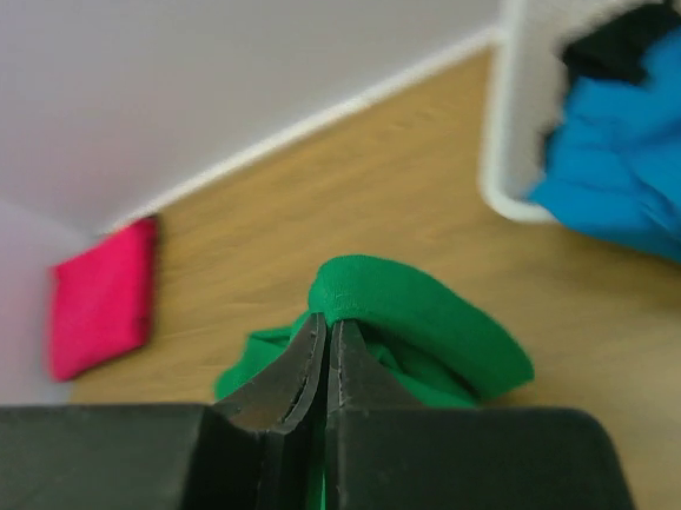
Report the depth value at the spot at 170,481. Reply in plain English. The spot at 170,481 sits about 0.031 m away.
How far is the spot at 625,206 away from the spot at 108,229? Reply in plain English. roughly 0.910 m
Please tell me the depth of the spot at 551,194 as seen from the camera. Reply in plain English. Close to 0.325 m.
What depth does the camera see the spot at 625,206 at? Reply in plain English. Depth: 0.296 m.
